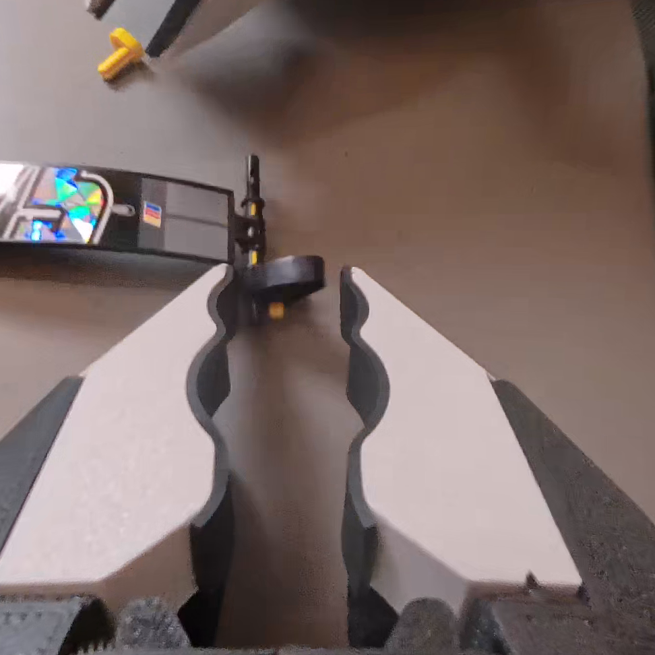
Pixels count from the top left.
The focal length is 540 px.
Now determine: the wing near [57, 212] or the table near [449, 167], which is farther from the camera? The table.
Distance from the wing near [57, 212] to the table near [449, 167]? 6 inches.
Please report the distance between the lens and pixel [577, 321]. 8 inches.
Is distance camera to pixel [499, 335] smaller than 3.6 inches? Nope.
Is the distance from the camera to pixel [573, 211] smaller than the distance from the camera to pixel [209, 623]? Nope.
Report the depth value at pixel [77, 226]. 5 inches.
